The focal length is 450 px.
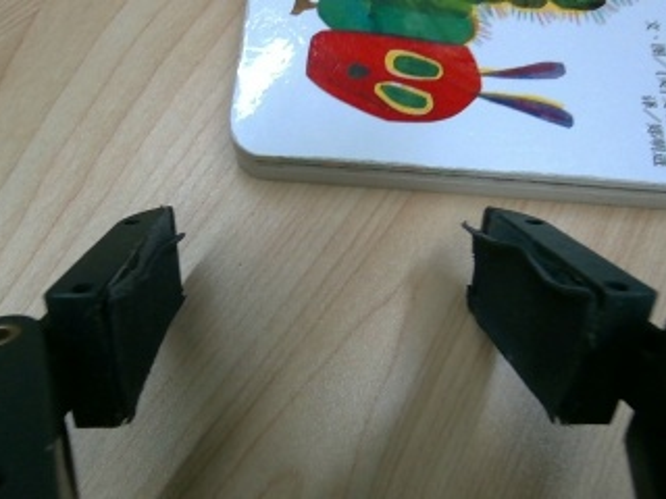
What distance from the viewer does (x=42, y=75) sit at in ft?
0.393

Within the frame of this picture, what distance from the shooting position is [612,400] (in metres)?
0.076

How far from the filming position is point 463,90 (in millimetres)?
118

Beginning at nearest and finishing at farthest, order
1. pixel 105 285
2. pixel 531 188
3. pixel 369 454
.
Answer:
1. pixel 105 285
2. pixel 369 454
3. pixel 531 188

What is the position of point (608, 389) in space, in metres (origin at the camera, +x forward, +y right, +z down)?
(0.075, 0.044, 0.022)

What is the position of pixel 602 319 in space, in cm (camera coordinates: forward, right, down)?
(7.0, 4.0, 1.0)

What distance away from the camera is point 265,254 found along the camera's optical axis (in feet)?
0.354

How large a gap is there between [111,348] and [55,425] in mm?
16

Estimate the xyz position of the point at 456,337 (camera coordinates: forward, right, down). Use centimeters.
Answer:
(10.5, 2.8, 2.0)

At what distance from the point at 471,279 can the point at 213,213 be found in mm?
65

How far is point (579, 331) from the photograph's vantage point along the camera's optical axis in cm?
7.3

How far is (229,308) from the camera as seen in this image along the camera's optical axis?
0.103 m

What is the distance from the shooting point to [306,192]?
0.115 meters

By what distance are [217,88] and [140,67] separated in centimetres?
2.3

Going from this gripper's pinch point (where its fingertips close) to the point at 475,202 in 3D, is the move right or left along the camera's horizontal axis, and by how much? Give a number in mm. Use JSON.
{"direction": "right", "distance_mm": 35}

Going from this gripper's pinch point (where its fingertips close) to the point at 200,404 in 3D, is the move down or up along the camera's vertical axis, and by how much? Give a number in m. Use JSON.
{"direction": "down", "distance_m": 0.027}

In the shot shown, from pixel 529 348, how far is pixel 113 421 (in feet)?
0.235

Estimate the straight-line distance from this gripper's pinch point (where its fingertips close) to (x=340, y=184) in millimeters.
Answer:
24

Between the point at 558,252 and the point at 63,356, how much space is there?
0.081m

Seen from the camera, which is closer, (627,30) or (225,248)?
(225,248)

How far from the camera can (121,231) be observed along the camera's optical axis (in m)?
0.079

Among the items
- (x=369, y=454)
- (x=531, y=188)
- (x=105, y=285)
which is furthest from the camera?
(x=531, y=188)

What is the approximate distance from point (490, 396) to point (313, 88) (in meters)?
0.084

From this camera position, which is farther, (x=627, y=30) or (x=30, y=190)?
(x=627, y=30)

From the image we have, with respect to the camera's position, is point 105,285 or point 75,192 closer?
point 105,285

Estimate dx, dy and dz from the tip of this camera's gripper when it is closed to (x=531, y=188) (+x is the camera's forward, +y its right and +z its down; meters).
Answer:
(0.004, 0.048, -0.022)

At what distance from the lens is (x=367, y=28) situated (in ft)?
0.401
